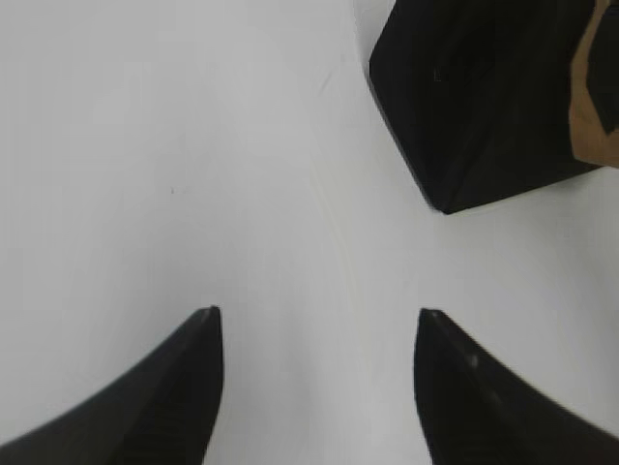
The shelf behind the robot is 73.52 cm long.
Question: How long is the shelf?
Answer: The shelf is 73.52 cm long.

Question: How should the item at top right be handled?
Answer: Move the gripper toward the upper right and close gently on an exposed edge, since much of the item is out of view.

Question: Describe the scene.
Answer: A pale, mostly empty surface fills the view. A dark object with a tan part beside it is partly visible at the top right. Two dark gripper fingers reach in from the bottom corners.

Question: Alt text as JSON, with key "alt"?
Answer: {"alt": "Two dark gripper fingers over a pale surface, with a black and tan item at the upper right"}

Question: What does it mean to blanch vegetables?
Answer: Boil briefly, then chill in ice water

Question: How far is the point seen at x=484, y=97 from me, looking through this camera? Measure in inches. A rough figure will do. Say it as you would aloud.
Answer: eleven inches

